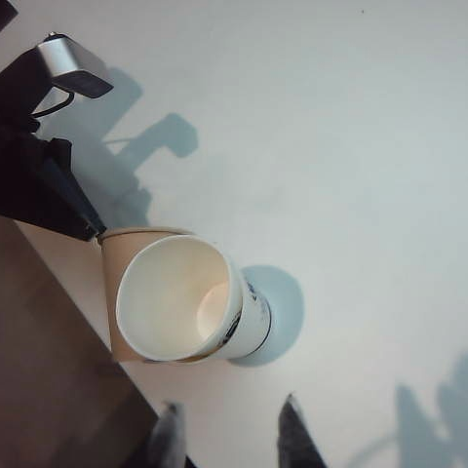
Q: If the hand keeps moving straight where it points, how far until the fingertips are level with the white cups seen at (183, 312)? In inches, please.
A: 7.8 inches.
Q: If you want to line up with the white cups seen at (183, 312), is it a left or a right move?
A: Left.
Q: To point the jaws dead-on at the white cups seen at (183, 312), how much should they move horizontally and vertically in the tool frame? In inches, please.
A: Left: 2.6 inches, down: 6.0 inches.
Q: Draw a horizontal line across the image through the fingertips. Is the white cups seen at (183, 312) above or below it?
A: Above.
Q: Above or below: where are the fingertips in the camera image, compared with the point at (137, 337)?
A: Below.
